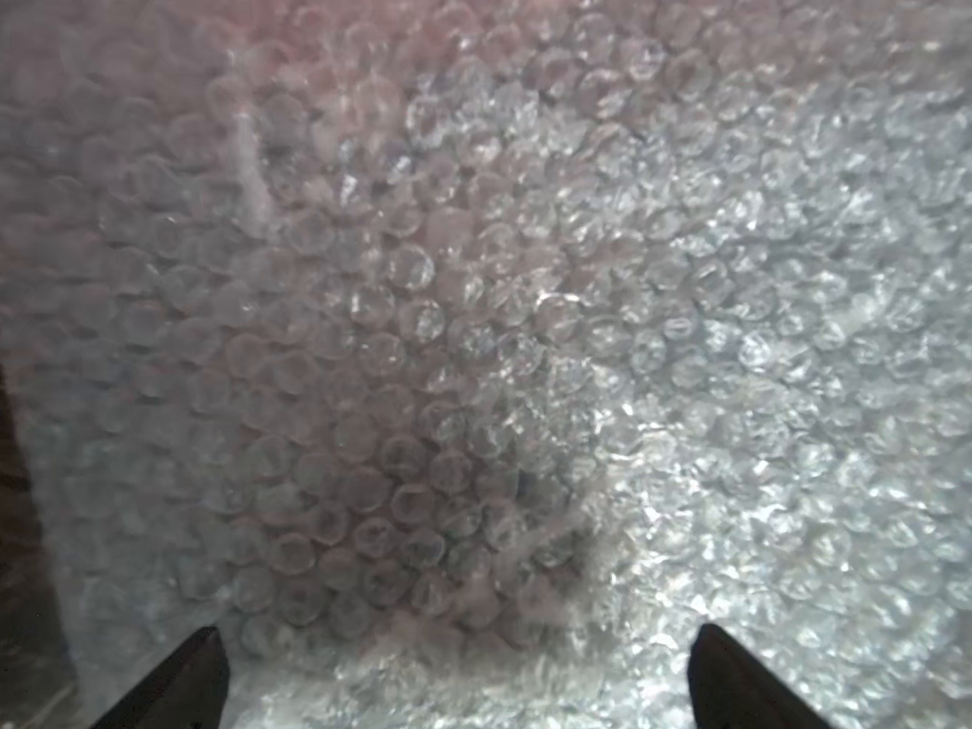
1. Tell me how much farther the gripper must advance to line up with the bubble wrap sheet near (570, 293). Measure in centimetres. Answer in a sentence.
Along the tool axis, the bubble wrap sheet near (570, 293) sits beyond the tool tip by 4.7 centimetres.
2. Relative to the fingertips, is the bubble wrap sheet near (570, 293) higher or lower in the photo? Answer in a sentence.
The bubble wrap sheet near (570, 293) is higher in the photo.
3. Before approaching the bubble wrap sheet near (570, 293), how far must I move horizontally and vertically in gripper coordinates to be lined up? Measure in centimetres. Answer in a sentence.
To center the bubble wrap sheet near (570, 293) on the tool axis, the gripper moves 2.6 centimetres to the right and 5.0 centimetres up.
